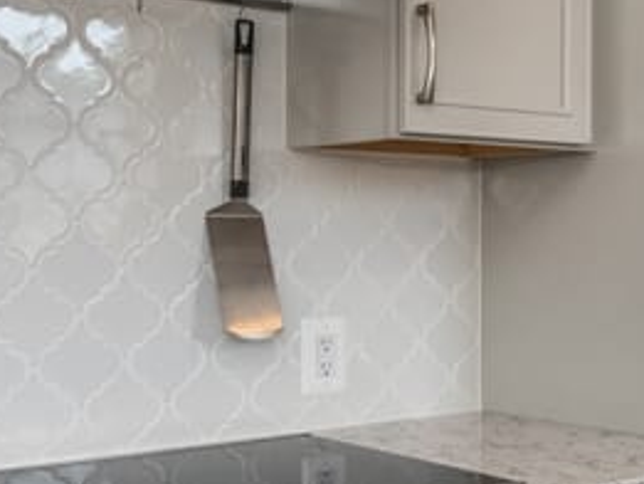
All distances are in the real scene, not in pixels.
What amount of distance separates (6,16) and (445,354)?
898 mm

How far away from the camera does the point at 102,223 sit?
6.23 feet

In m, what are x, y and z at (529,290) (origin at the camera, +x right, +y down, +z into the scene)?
(0.35, 0.08, 2.16)

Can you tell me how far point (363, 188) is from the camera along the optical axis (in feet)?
7.04

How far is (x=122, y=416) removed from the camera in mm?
1914

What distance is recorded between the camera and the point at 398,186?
2.18 meters

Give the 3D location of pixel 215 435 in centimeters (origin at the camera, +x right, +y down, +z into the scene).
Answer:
(-15, 29, 200)

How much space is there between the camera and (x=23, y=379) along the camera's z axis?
1.84 meters

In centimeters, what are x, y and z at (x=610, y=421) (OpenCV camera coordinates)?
(46, 28, 200)

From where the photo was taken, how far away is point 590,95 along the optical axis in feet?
6.54

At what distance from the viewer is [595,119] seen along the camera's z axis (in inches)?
79.9

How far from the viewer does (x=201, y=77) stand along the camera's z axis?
1992 millimetres

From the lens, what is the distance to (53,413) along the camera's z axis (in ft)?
6.10

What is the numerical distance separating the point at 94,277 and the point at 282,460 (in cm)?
37
